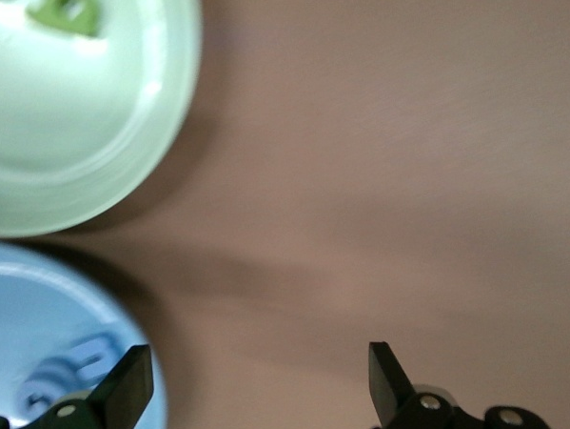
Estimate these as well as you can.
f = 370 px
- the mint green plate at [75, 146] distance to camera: 20.4 centimeters
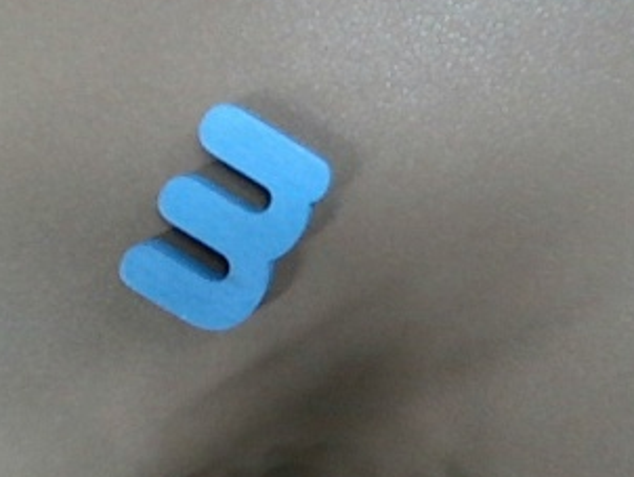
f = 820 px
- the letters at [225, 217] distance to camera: 13.9 centimeters
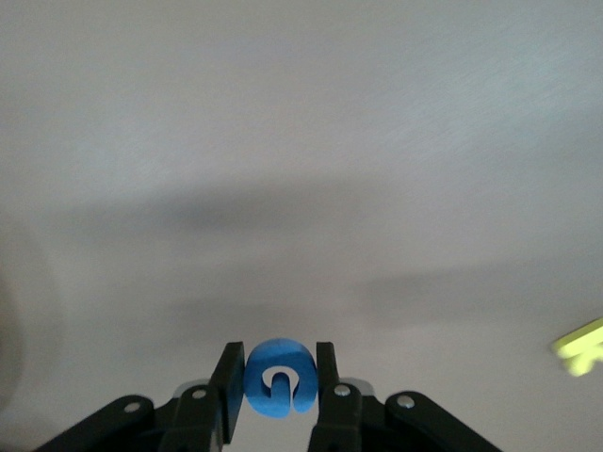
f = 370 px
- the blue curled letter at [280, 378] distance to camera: 14.2 centimeters
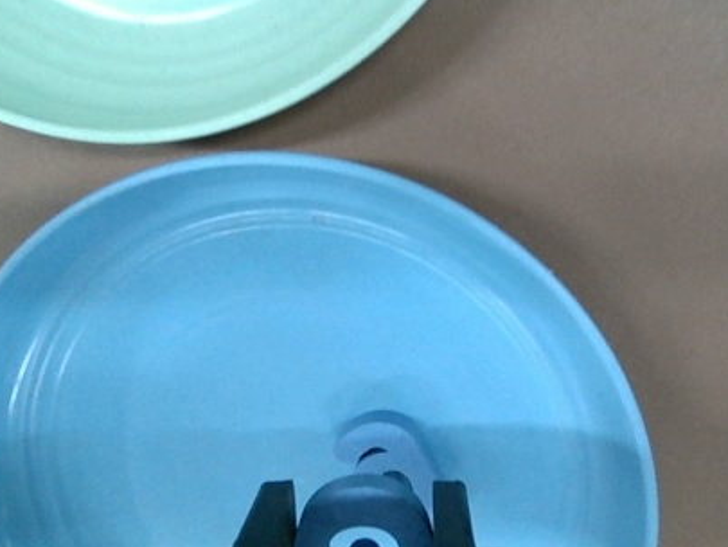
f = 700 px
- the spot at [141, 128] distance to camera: 18.1 centimeters
